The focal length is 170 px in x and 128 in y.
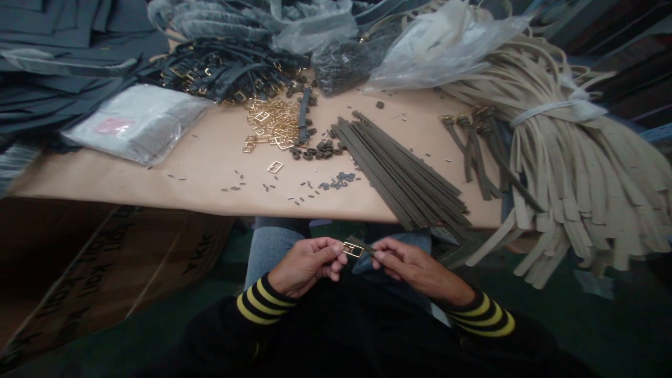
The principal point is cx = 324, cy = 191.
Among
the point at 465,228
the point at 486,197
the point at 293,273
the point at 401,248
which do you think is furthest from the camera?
the point at 486,197

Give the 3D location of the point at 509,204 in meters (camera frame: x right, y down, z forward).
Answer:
(0.316, 0.029, 0.285)

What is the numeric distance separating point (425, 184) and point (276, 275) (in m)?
0.29

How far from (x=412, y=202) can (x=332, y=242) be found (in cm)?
15.8

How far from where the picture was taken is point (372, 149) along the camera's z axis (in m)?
0.32

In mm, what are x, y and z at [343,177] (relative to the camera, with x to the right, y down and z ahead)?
(34, -35, 304)

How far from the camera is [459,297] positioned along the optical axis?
0.18 metres

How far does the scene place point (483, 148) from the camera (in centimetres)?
33.7

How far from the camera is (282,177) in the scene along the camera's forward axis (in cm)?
30.5

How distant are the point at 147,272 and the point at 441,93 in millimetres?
1132

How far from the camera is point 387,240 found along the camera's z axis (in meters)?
0.24

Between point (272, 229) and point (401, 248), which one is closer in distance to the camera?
point (401, 248)

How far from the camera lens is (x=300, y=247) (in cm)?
22.8

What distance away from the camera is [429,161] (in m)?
0.32

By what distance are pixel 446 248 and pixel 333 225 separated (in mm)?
565

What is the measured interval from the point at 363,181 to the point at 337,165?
0.205 feet

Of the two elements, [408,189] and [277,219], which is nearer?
[408,189]

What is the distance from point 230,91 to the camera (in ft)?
1.19

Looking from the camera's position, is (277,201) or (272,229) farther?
(272,229)

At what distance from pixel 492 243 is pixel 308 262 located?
296 millimetres

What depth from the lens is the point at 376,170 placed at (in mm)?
306

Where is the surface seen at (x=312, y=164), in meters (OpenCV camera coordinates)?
(-0.025, -0.068, 0.319)

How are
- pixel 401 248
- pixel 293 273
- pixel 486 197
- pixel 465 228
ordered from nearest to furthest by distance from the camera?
pixel 293 273 → pixel 401 248 → pixel 465 228 → pixel 486 197
